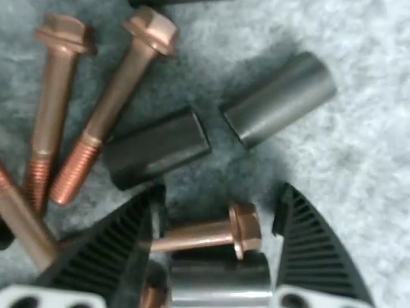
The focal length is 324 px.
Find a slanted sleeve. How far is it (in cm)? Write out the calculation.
Location: (158, 146)
Edges: (108, 170), (202, 128)
Apparent size = √((202 - 108)² + (170 - 128)²) = 103 px
Real size ≈ 3.2 cm
Distance from the camera = focal length · real size / apparent size = 324 · 3.2 / 103 = 10.1 cm
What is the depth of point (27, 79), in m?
0.11
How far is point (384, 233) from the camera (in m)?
0.12
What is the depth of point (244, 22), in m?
0.11
